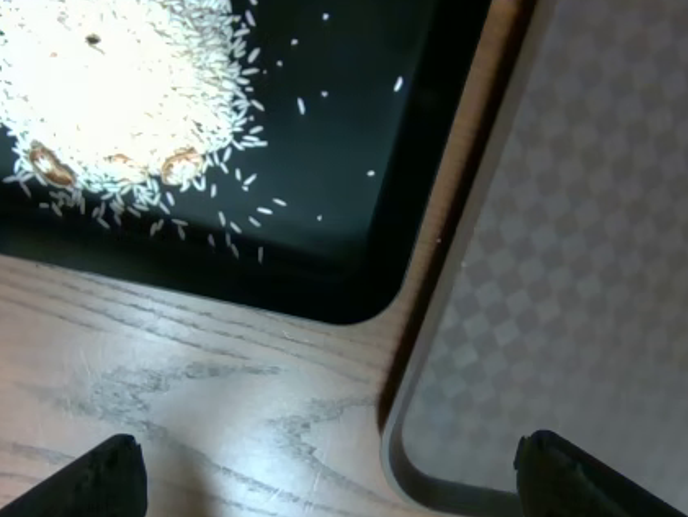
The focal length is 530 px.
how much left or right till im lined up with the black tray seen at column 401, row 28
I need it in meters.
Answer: Right: 0.032 meters
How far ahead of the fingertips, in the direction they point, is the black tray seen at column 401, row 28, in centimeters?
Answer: 18.4 centimeters
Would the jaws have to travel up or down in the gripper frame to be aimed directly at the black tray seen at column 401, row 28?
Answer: Up
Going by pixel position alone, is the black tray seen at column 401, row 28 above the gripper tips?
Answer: Yes
